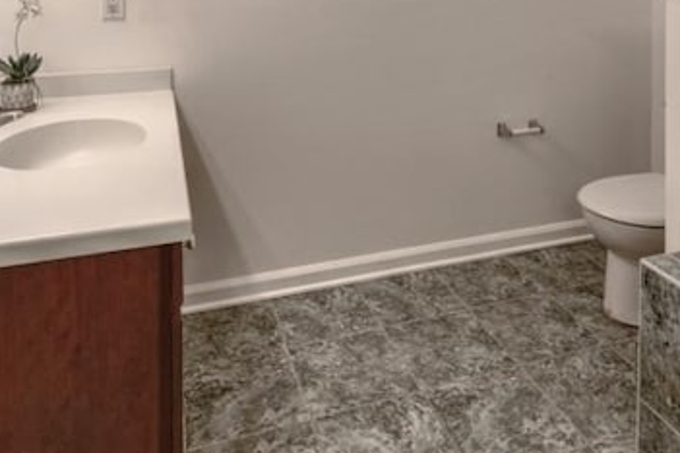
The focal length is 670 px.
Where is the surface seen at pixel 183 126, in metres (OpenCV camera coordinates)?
(-0.55, -0.35, 2.33)

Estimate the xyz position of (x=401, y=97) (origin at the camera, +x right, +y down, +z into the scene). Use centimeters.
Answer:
(24, -51, 257)

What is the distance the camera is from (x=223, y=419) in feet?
6.14

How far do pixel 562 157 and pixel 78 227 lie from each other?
2.30 meters

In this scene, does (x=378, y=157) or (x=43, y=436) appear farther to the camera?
(x=378, y=157)

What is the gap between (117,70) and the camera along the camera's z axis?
220cm

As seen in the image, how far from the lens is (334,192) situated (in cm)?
258

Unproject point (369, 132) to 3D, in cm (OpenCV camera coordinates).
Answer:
(11, -37, 256)

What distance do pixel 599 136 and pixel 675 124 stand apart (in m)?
1.46

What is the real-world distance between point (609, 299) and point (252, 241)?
50.9 inches

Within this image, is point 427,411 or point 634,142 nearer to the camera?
point 427,411

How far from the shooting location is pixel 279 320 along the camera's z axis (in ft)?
7.85

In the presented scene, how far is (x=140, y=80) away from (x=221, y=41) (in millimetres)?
307

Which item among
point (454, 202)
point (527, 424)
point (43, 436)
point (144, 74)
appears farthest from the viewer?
point (454, 202)

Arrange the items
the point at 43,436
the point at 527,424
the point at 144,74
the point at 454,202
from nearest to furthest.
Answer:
the point at 43,436, the point at 527,424, the point at 144,74, the point at 454,202

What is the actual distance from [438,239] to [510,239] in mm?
332

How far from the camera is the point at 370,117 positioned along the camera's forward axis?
101 inches

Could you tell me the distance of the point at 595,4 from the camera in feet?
8.94

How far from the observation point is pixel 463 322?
92.0 inches

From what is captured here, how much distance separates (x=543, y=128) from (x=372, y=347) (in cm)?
125

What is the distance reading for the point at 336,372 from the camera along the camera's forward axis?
2.07m

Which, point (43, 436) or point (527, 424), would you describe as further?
point (527, 424)

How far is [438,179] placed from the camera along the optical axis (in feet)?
8.88
